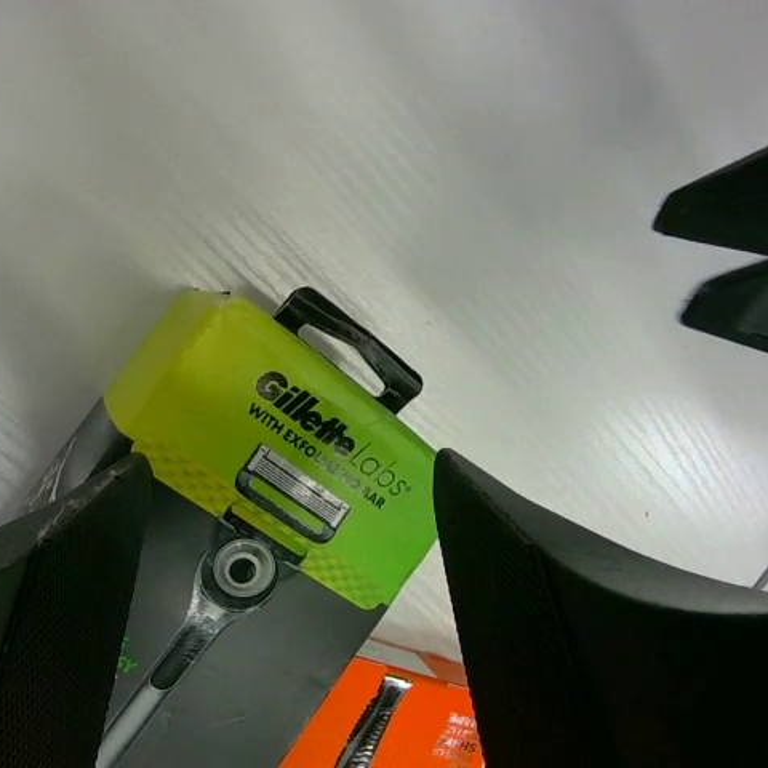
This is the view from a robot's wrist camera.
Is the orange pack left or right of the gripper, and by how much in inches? 2.1 right
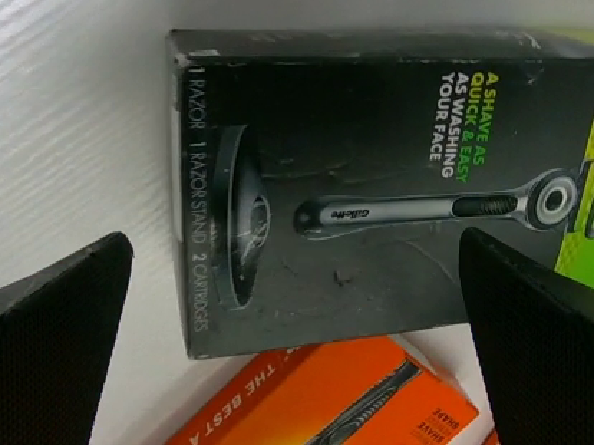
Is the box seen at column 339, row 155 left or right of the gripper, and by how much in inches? 0.6 right
